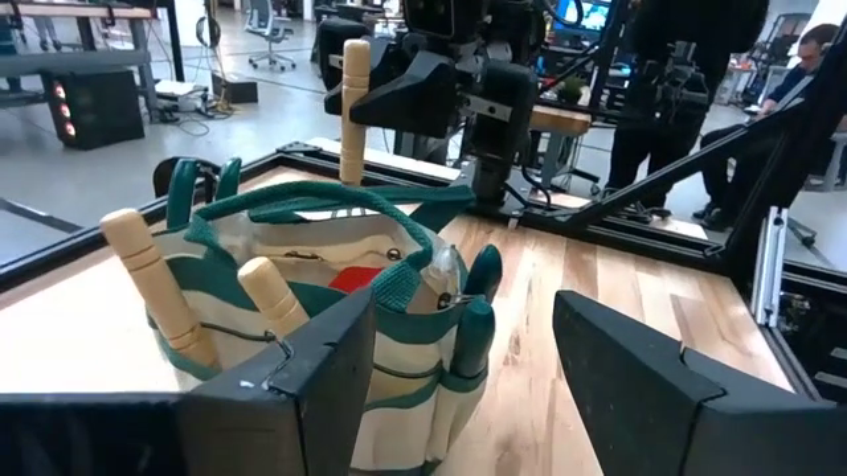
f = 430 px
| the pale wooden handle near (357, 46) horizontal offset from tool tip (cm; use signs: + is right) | -5.2 |
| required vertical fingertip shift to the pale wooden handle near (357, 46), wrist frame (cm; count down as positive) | -7.8 |
